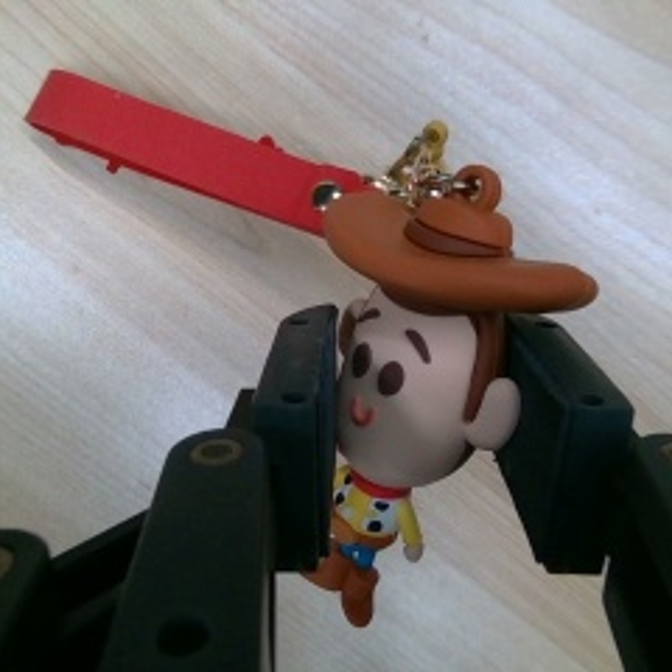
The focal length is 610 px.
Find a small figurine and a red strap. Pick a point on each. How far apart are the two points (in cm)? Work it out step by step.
Small figurine: at (427, 393), depth ~ 9.1 cm
Red strap: at (242, 172), depth ~ 16.2 cm
Difference in the image plane ~ 6.7 cm
Depth difference = 16.2 - 9.1 = 7.1 cm
Straight-line distance = sqrt(difference in the image plane**2 + depth difference**2) = sqrt(6.7**2 + 7.1**2) = 9.8 cm
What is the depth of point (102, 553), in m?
0.066
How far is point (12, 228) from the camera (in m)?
0.181
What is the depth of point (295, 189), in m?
0.160
